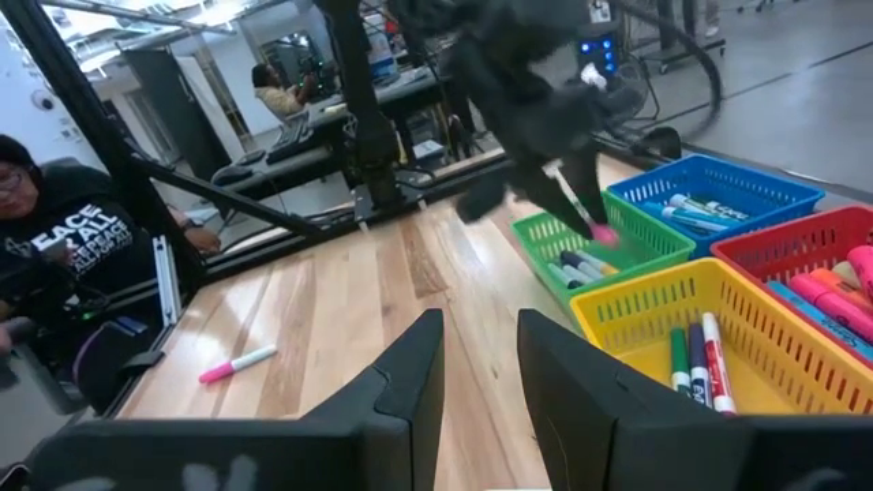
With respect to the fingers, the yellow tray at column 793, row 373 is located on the right.
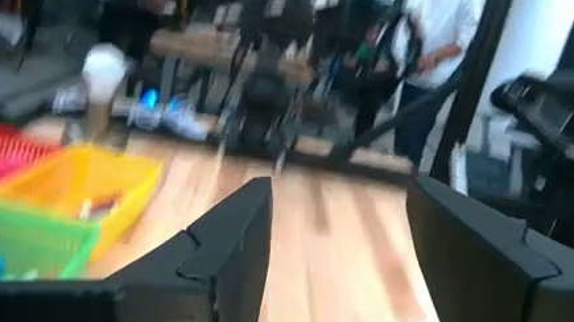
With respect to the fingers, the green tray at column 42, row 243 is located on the left.
